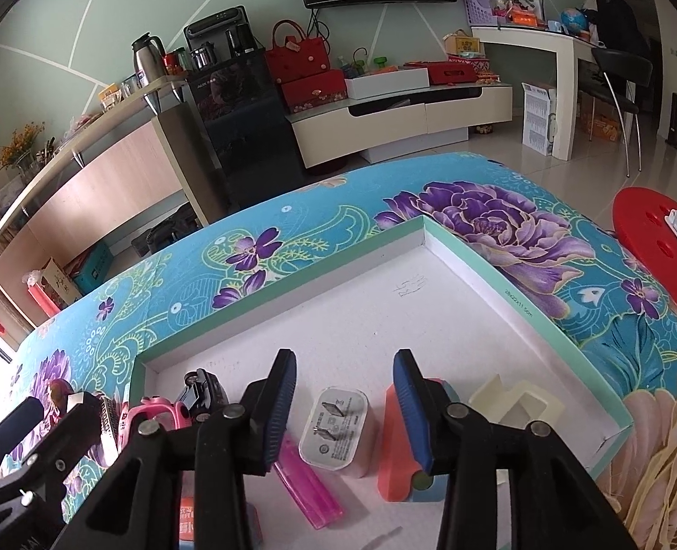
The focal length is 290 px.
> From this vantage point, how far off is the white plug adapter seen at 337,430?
Roughly 11.9 cm.
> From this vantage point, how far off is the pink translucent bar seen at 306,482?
Roughly 12.8 cm.
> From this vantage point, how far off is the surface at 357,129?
Roughly 119.2 cm.
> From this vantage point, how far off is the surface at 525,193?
Roughly 27.8 cm.
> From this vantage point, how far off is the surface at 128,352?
Roughly 24.9 cm.
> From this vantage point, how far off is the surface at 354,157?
Roughly 145.5 cm.
